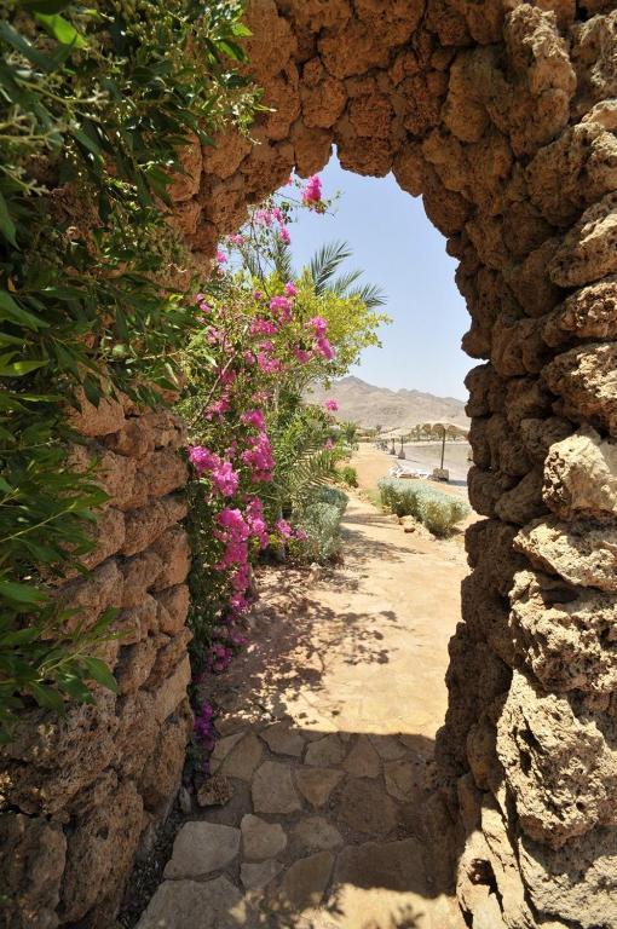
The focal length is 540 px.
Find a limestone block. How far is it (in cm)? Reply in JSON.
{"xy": [102, 853], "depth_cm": 151.5}
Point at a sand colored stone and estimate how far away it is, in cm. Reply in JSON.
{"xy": [202, 849], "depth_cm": 183.3}
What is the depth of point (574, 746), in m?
1.373
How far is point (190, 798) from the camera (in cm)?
202.0
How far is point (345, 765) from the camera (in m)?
2.204
